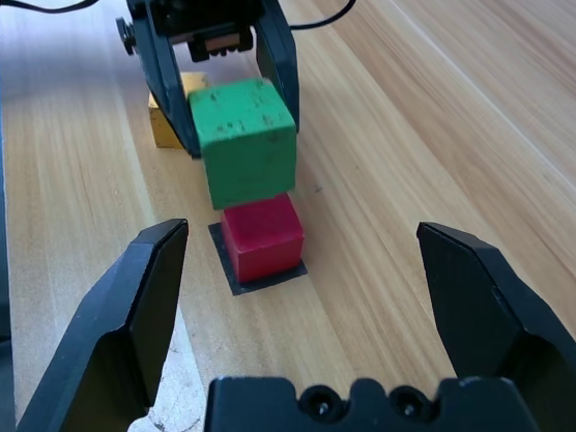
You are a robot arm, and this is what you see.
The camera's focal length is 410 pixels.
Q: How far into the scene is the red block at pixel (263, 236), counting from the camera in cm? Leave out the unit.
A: 22.8
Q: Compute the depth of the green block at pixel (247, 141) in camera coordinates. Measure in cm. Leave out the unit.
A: 16.9
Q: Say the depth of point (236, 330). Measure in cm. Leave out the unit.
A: 23.4
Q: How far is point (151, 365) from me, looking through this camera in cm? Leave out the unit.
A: 9.1
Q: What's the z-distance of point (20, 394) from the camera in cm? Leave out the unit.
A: 20.2
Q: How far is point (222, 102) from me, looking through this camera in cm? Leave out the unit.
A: 18.1
